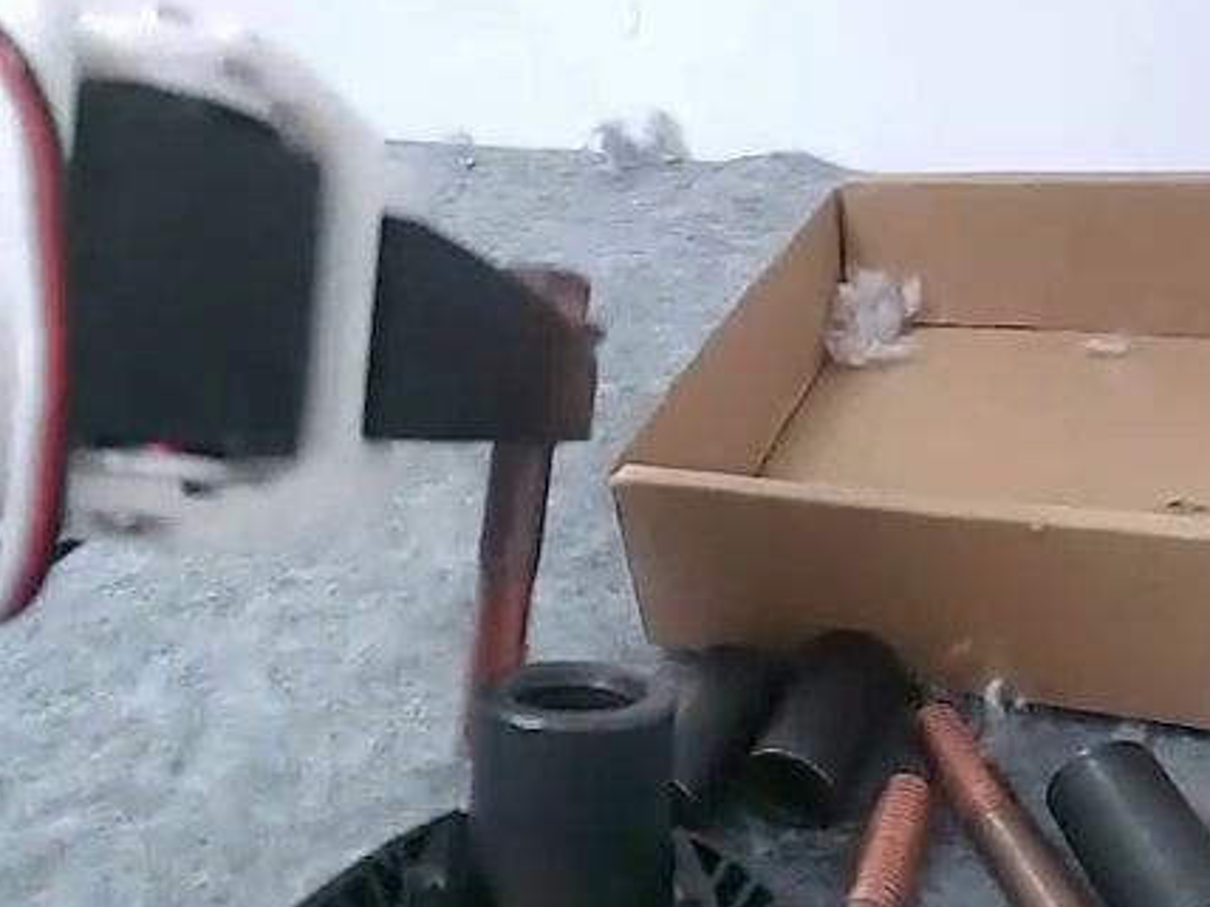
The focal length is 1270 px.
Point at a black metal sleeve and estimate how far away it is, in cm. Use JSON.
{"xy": [1154, 860], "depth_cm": 18.2}
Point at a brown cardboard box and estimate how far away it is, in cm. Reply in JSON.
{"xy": [1205, 526], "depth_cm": 19.0}
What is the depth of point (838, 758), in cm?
21.1
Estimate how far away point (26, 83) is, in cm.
10.8
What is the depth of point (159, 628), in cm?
29.3
